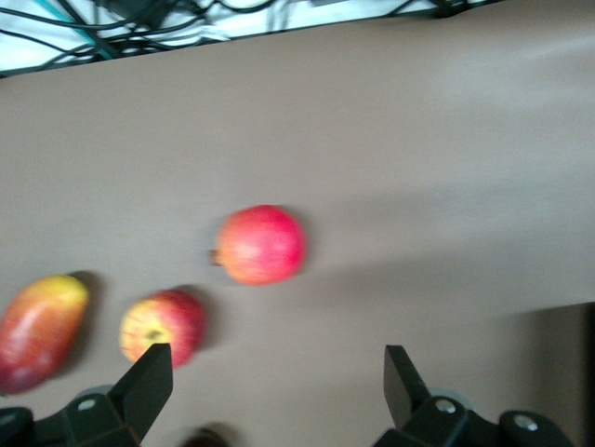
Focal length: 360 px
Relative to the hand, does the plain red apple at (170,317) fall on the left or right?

left

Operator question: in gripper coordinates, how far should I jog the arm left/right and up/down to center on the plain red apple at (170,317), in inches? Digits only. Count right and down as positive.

-4.0, 1.1

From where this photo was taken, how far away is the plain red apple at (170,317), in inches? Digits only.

12.3

